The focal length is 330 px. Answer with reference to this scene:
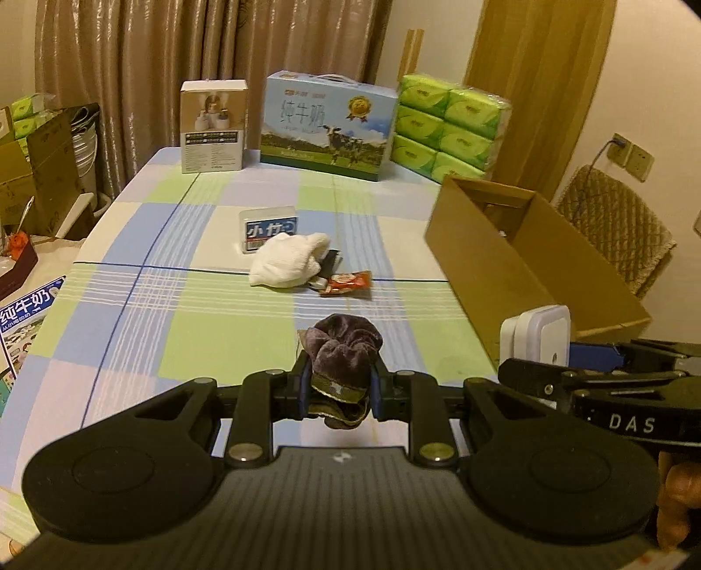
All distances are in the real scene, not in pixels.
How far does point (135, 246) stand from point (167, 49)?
4.208ft

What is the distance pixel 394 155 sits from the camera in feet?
2.711

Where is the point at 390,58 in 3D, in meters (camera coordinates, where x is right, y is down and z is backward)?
(0.205, -0.942, -1.158)

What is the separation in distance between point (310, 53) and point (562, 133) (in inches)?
43.44

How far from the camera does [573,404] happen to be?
107 mm

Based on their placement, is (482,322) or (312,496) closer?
(312,496)

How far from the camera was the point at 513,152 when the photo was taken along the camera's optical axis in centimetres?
84.6

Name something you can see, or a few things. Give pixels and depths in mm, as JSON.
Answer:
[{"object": "small beige product box", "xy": [214, 126], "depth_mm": 570}, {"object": "milk carton case", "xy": [326, 126], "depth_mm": 641}, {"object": "white sock", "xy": [288, 261], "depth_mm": 403}, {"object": "blue-labelled white box", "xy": [270, 228], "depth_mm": 450}, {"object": "night light", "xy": [536, 336], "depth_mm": 161}, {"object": "dark purple velvet scrunchie", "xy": [345, 350], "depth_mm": 137}]

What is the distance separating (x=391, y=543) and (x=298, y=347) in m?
0.326

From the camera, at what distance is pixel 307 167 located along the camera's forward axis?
27.73 inches

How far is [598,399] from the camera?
0.096m

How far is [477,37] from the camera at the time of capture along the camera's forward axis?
1.992 ft

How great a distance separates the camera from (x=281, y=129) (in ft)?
2.126

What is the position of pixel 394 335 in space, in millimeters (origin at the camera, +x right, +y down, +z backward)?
(65, 69, -398)

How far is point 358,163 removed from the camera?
0.692 m

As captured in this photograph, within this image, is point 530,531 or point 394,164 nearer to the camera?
point 530,531

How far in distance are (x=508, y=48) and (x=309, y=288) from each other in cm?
81.0

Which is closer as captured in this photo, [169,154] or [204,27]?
[169,154]
